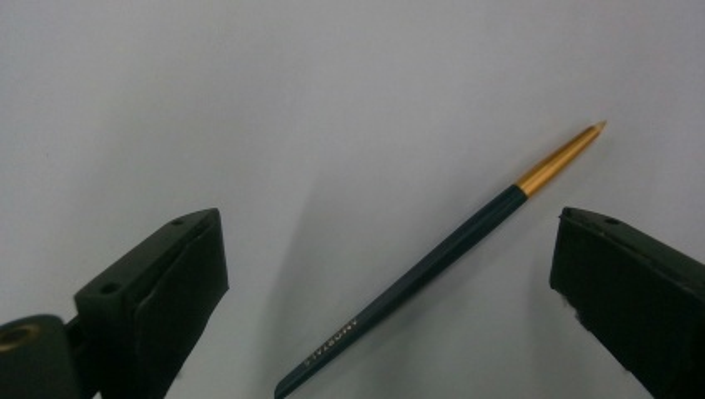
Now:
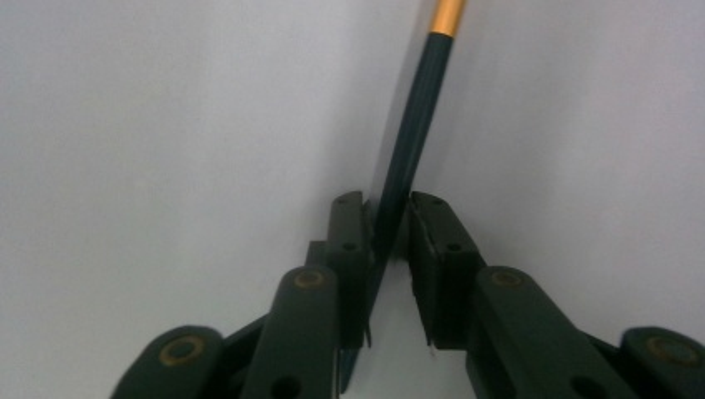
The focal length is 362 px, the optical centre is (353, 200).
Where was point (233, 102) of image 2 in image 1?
[313, 190]
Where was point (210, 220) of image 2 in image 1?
[274, 277]
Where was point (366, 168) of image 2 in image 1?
[406, 255]
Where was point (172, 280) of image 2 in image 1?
[231, 323]
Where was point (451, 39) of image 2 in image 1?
moved
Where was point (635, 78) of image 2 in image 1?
[641, 213]
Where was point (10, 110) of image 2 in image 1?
[163, 176]
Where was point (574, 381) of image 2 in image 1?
on the gripper
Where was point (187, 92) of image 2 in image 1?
[282, 179]
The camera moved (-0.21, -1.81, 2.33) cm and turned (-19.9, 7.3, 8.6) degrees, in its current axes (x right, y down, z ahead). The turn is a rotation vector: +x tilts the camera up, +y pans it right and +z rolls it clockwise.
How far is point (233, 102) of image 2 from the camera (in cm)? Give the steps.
Same point in image 1: (313, 190)
Lens distortion: small
Without the rotation = (313, 190) rotated by (19.9, -7.3, -8.6) degrees = (249, 67)
Disparity in y = 67 - 102 = -35 px
Pixels from centre = 67 - 200 = -133 px
Depth = (focal length * move down - pixels from centre * move ahead) / disparity = (362 * (-1.81) - (-133) * 2.33) / (-35) = (-655.22 - (-309.89)) / (-35) = -345.33 / (-35) = 9.9 cm
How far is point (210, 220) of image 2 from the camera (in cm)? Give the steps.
Same point in image 1: (274, 277)
Lens distortion: small
Without the rotation = (274, 277) rotated by (19.9, -7.3, -8.6) degrees = (229, 165)
Disparity in y = 165 - 220 = -55 px
Pixels from centre = 165 - 200 = -35 px
Depth = (focal length * move down - pixels from centre * move ahead) / disparity = (362 * (-1.81) - (-35) * 2.33) / (-55) = (-655.22 - (-81.55)) / (-55) = -573.67 / (-55) = 10.4 cm
